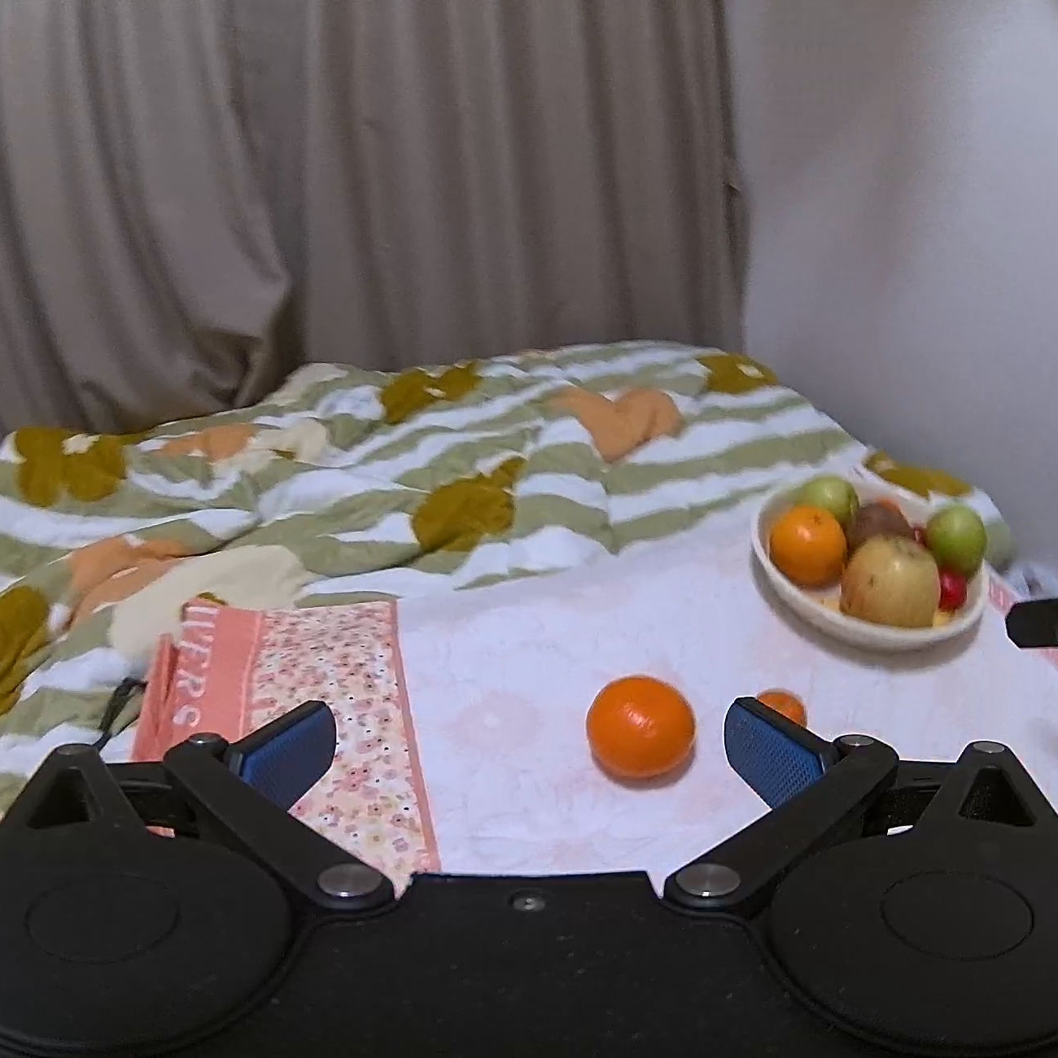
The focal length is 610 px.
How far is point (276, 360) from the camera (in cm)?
127.3
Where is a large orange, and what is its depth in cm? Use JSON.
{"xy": [640, 721], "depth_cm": 30.4}
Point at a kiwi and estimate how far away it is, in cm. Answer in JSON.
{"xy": [875, 519], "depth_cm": 40.2}
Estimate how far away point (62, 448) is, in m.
0.850
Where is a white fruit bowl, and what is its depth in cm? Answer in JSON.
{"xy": [815, 608], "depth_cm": 36.4}
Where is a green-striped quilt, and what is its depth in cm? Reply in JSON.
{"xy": [355, 483], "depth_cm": 90.5}
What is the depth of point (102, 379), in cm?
108.1
